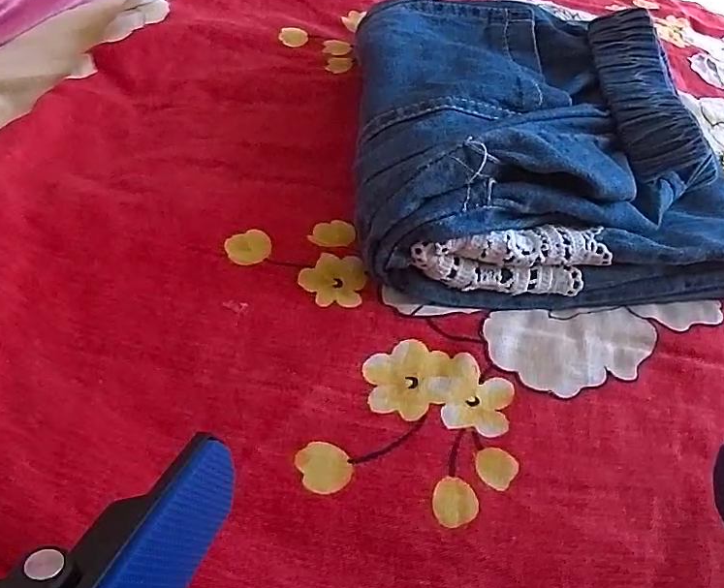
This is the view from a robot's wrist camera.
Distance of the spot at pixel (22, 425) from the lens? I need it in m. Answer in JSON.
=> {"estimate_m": 0.166}
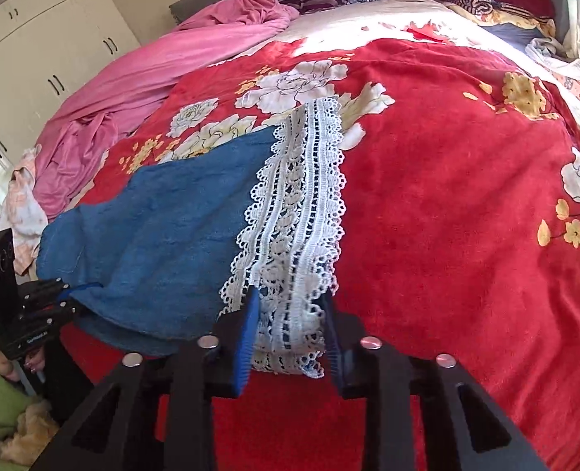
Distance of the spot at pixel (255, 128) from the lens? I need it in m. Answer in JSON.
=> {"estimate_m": 0.284}
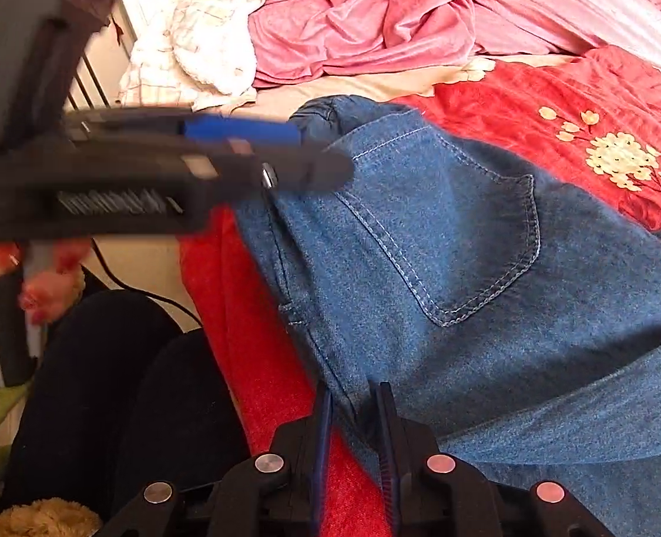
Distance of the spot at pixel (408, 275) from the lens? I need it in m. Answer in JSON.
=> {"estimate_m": 0.146}
